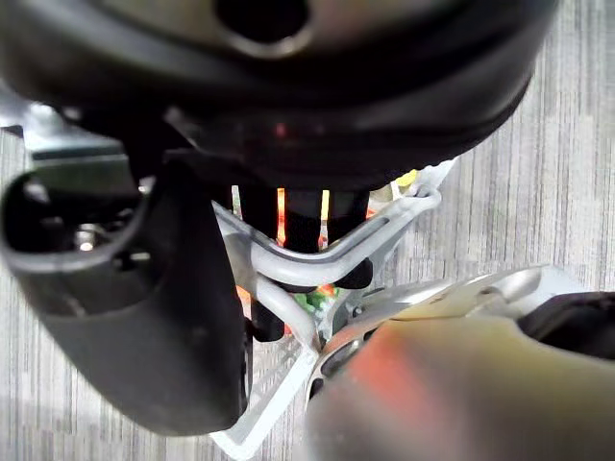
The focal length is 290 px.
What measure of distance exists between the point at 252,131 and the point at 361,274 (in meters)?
0.09

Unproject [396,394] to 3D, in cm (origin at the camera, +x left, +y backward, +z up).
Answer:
(-1.8, -6.2, -3.4)

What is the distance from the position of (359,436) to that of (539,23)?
82mm

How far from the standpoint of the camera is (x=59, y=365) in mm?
682

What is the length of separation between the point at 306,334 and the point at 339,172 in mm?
59

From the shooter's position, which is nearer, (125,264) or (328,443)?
(125,264)

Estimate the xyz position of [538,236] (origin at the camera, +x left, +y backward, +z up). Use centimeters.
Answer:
(-44.1, -56.6, -0.5)

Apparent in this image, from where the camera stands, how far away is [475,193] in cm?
59.1

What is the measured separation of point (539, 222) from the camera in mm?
566

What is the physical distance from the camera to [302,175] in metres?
0.07

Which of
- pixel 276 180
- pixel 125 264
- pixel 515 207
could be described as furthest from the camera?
pixel 515 207

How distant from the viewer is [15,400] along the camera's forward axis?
0.73 meters

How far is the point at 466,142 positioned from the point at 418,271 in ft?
1.96

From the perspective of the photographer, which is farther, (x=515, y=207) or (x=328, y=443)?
(x=515, y=207)

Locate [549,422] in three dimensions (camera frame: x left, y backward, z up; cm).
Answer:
(-3.5, -4.2, -2.8)

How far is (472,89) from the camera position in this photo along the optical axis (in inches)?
1.95

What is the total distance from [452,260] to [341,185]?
23.71 inches

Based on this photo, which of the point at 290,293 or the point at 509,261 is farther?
the point at 509,261

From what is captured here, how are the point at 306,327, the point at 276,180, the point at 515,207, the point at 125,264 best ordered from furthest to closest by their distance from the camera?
the point at 515,207 > the point at 306,327 > the point at 276,180 > the point at 125,264

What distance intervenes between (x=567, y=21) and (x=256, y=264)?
80.6 centimetres

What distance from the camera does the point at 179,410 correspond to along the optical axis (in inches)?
2.49

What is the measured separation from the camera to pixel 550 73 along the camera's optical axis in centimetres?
55.6

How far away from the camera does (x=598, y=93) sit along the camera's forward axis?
537 mm
